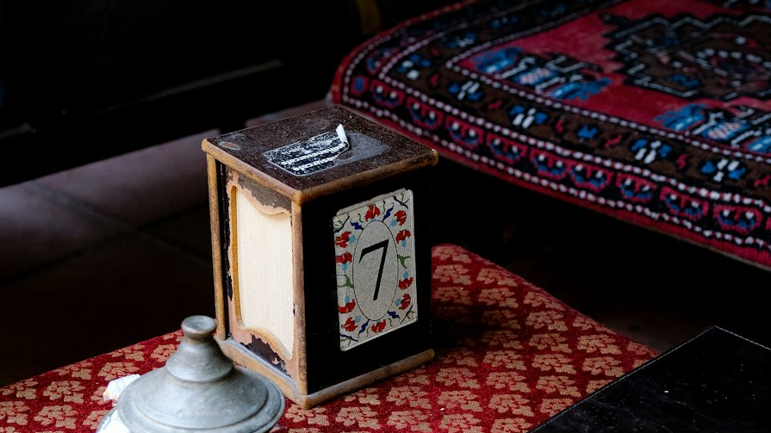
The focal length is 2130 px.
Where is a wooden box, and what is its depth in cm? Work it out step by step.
Position in the image: (322, 250)
Opposite edges: (309, 114), (332, 398)
Size in pixels = √((332 − 309)² + (398 − 114)²) = 285 px
True size ≈ 16.1 cm
Depth = focal length × true size / size in pixels = 2130 × 16.1 / 285 = 120.3 cm
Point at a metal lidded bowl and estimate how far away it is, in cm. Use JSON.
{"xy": [194, 425], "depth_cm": 105.0}
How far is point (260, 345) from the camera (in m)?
1.237
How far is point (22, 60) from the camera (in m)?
1.603
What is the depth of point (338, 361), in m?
1.209
